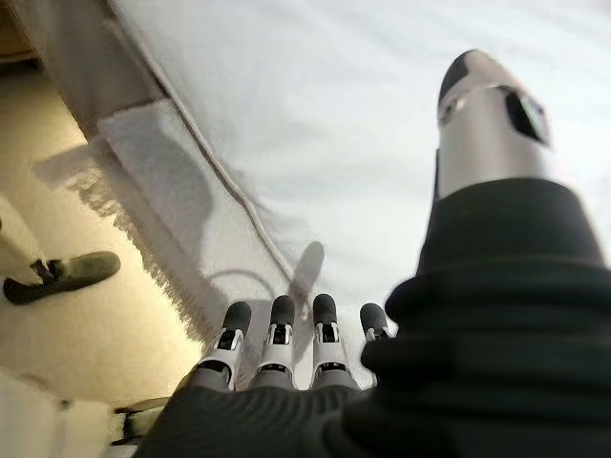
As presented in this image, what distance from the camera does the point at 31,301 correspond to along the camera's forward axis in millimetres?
530

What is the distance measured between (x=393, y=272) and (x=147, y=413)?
491 mm

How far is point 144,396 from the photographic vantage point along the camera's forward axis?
0.509 metres

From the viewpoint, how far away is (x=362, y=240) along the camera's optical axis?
28.6 centimetres

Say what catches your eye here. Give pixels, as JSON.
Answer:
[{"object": "blanket", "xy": [154, 219]}]

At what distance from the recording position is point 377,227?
0.292 meters

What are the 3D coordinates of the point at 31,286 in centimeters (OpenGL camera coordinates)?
(-50.4, -9.4, -53.8)

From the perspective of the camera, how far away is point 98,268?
57.4 centimetres

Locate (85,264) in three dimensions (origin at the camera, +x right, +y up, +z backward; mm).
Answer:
(-426, -56, -570)

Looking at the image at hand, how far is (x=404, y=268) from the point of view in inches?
11.04

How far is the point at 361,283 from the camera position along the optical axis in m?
0.272

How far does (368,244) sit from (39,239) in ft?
2.140

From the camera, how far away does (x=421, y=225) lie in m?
0.296
